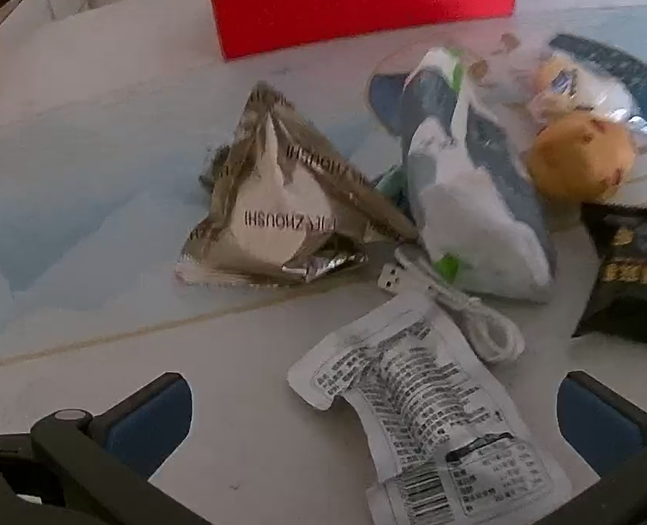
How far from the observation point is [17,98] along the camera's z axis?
496 millimetres

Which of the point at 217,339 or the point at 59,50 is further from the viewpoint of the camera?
the point at 59,50

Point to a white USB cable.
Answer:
(451, 305)

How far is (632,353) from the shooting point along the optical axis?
21.8cm

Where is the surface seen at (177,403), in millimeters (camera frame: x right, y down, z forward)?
(-34, 32, 126)

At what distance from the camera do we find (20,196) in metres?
0.366

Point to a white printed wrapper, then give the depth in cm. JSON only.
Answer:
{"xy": [436, 435], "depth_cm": 19.0}

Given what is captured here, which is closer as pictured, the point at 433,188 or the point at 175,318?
the point at 433,188

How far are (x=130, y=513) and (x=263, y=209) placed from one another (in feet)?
0.631

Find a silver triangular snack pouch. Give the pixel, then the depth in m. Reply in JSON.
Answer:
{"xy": [282, 207], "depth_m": 0.247}

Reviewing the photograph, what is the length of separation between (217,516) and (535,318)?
0.156m

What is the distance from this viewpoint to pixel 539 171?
262 millimetres

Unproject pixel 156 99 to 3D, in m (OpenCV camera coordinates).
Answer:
(-0.138, -0.131, 0.438)

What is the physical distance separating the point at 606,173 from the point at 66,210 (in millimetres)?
316

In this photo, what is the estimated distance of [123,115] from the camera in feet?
1.402

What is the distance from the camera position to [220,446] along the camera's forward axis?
215 mm

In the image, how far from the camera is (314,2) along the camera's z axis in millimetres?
447

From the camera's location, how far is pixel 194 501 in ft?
0.653

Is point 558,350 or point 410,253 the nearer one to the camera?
point 558,350

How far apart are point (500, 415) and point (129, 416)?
0.144 metres
